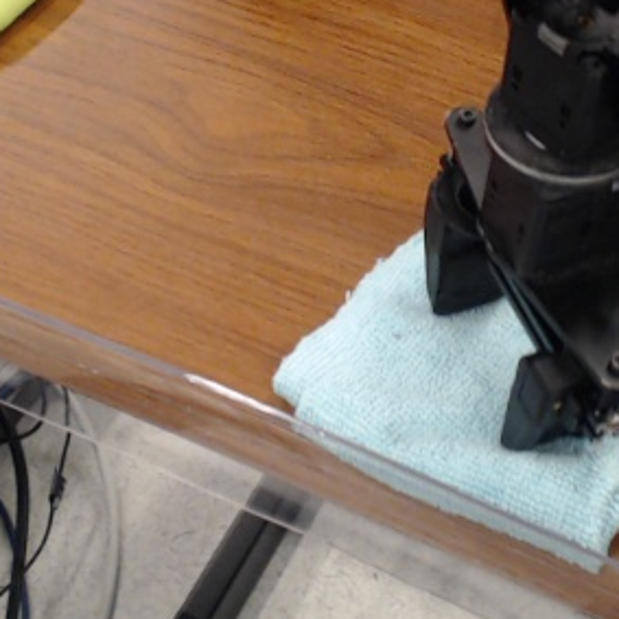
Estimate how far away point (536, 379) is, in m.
0.347
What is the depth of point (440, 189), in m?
0.389
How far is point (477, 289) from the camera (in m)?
0.419
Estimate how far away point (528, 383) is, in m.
0.352
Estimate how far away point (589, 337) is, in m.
0.338
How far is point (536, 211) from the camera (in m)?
0.329
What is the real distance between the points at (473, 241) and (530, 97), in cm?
9.2
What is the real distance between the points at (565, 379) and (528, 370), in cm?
1.1
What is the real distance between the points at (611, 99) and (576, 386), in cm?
8.3
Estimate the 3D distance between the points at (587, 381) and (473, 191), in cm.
6.1
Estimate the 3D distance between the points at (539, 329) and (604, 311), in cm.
2.4
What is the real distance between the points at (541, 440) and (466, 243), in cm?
6.6
